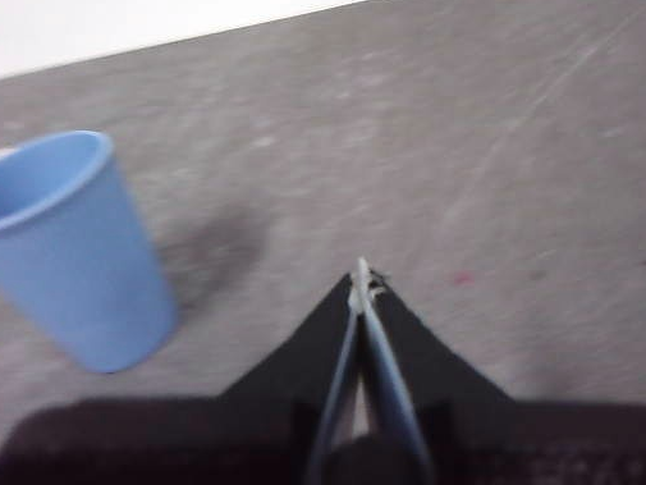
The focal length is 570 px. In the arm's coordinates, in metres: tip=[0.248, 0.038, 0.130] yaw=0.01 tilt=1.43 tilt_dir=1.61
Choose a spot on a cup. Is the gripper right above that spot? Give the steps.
Cup: pixel (64, 247)
Going straight down, the gripper lands: below the image
Gap right in the image ≈ -0.139 m
Gap up in the image ≈ 0.098 m
Image right, in the arm's axes = (cos(yaw), sin(yaw)) = (cos(0.01), sin(0.01)) = (1.000, 0.010)
Image up, in the arm's axes = (-sin(yaw), cos(yaw)) = (-0.010, 1.000)
Move = gap right · image right + gap up · image up = -0.139 · (1.000, 0.010) + 0.098 · (-0.010, 1.000) = (-0.140, 0.097) m
New position = tip + move = (0.248, 0.038) + (-0.140, 0.097) = (0.108, 0.135) m
Distance to move = √((-0.140)² + 0.097²) = 0.170 m
Lined up (within 0.02 m)? 0.170 ≥ 0.02, so no
